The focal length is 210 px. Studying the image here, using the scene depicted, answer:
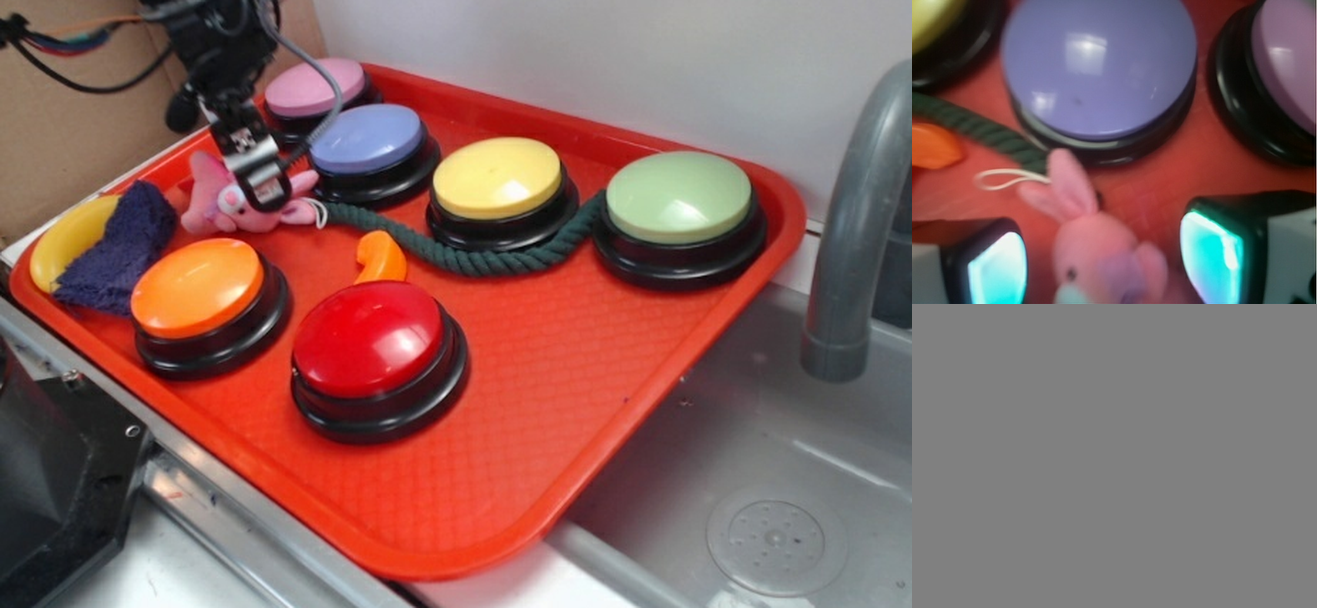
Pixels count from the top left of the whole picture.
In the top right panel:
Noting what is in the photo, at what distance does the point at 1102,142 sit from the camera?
74mm

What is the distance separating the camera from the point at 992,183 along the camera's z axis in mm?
100

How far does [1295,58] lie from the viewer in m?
0.069

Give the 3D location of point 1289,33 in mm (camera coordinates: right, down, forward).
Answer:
(71, -47, 70)

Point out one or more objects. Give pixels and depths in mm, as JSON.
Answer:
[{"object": "lavender-blue button", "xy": [1098, 69], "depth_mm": 68}, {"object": "pink button", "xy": [1285, 63], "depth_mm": 70}, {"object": "pink plush toy", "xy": [1098, 252], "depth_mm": 65}]

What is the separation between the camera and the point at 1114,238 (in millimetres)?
67

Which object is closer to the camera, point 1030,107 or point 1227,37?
point 1030,107

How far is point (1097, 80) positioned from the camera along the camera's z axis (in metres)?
0.068

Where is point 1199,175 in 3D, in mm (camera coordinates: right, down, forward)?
(45, 9, 97)

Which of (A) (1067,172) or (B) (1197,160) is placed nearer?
(A) (1067,172)

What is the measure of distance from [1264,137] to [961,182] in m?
0.144

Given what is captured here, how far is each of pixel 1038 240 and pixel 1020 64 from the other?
0.076 meters

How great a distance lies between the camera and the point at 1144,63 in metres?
0.068

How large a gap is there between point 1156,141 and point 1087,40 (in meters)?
0.045

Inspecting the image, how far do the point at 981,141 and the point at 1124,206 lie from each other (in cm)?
7.3

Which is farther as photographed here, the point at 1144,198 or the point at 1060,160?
the point at 1144,198

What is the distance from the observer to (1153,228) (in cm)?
9.5

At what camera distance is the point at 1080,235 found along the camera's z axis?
7.0 cm
